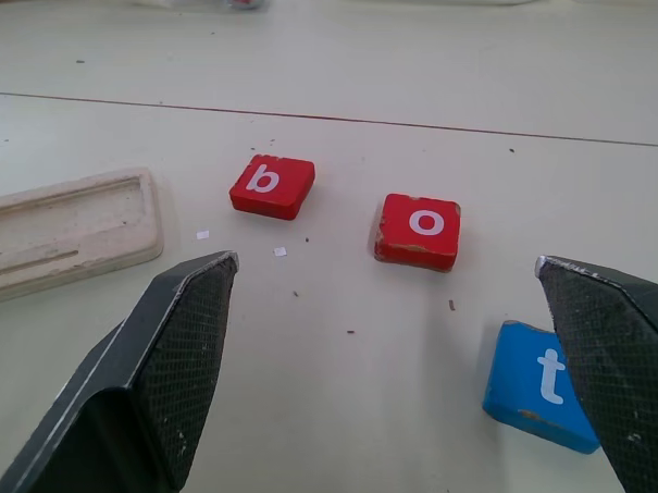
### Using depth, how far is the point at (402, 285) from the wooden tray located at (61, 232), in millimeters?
Close to 131 mm.

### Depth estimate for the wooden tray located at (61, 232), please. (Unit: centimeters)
About 16.1 cm from the camera.

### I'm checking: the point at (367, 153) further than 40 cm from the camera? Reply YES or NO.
NO

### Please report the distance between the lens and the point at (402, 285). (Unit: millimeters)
Around 147 mm.

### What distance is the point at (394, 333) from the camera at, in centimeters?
Approximately 13.4 cm.

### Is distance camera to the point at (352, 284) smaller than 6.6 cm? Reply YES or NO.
NO

